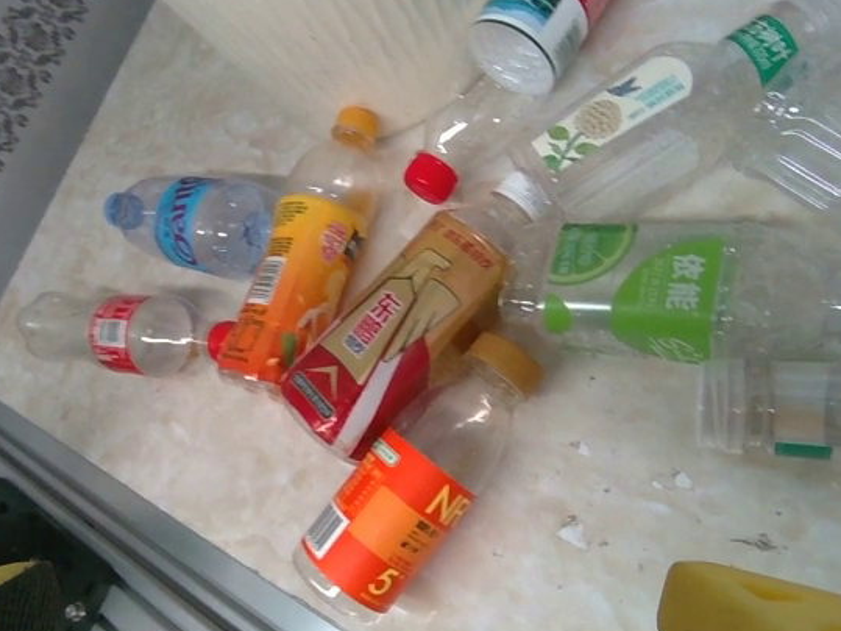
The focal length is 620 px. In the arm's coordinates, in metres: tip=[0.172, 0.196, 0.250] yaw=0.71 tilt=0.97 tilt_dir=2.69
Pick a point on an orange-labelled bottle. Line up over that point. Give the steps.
Orange-labelled bottle: pixel (381, 527)
Where the gripper would land: (619, 613)
Gap right in the picture ≈ -0.092 m
Gap up in the picture ≈ 0.040 m
Picture right, in the arm's axes = (cos(yaw), sin(yaw)) = (cos(0.71), sin(0.71)) = (0.758, 0.652)
Picture up, in the arm's axes = (-sin(yaw), cos(yaw)) = (-0.652, 0.758)
Move = gap right * picture right + gap up * picture up = -0.092 * (0.758, 0.652) + 0.040 * (-0.652, 0.758) = (-0.096, -0.030) m
Target = tip + move = (0.172, 0.196) + (-0.096, -0.030) = (0.076, 0.166) m
Length of the move = sqrt((-0.096)^2 + (-0.030)^2) = 0.101 m
Lined up to begin with (within 0.02 m)? 0.101 >= 0.02, so no
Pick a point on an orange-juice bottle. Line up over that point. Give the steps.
Orange-juice bottle: pixel (326, 210)
Where the gripper would land: (619, 613)
Gap right in the picture ≈ -0.126 m
Gap up in the picture ≈ 0.237 m
Picture right, in the arm's axes = (cos(yaw), sin(yaw)) = (cos(0.71), sin(0.71)) = (0.758, 0.652)
Picture up, in the arm's axes = (-sin(yaw), cos(yaw)) = (-0.652, 0.758)
Move = gap right * picture right + gap up * picture up = -0.126 * (0.758, 0.652) + 0.237 * (-0.652, 0.758) = (-0.250, 0.097) m
Target = tip + move = (0.172, 0.196) + (-0.250, 0.097) = (-0.078, 0.293) m
Length of the move = sqrt((-0.250)^2 + 0.097^2) = 0.268 m
Lined up to begin with (within 0.02 m)? 0.268 >= 0.02, so no
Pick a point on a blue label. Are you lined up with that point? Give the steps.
Blue label: pixel (177, 206)
Where the gripper would land: (619, 613)
Gap right in the picture ≈ -0.242 m
Gap up in the picture ≈ 0.271 m
Picture right, in the arm's axes = (cos(yaw), sin(yaw)) = (cos(0.71), sin(0.71)) = (0.758, 0.652)
Picture up, in the arm's axes = (-sin(yaw), cos(yaw)) = (-0.652, 0.758)
Move = gap right * picture right + gap up * picture up = -0.242 * (0.758, 0.652) + 0.271 * (-0.652, 0.758) = (-0.360, 0.048) m
Target = tip + move = (0.172, 0.196) + (-0.360, 0.048) = (-0.188, 0.244) m
Length of the move = sqrt((-0.360)^2 + 0.048^2) = 0.363 m
Lined up (within 0.02 m)? 0.363 >= 0.02, so no
